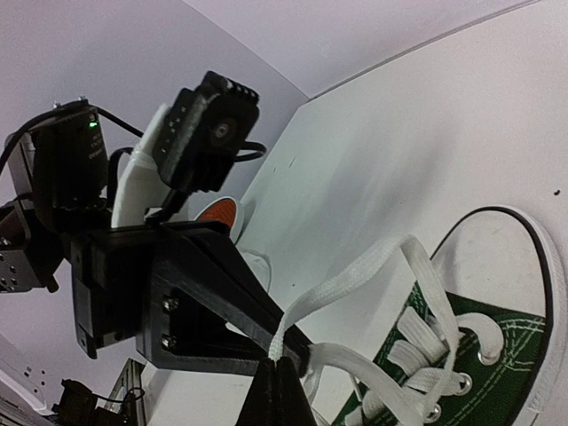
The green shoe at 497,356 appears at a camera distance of 3.6 inches.
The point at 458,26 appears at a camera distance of 13.2 inches.
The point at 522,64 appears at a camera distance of 7.5 inches.
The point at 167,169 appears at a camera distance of 5.0 inches.
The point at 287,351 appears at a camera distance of 4.3 inches.
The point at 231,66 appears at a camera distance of 25.6 inches.
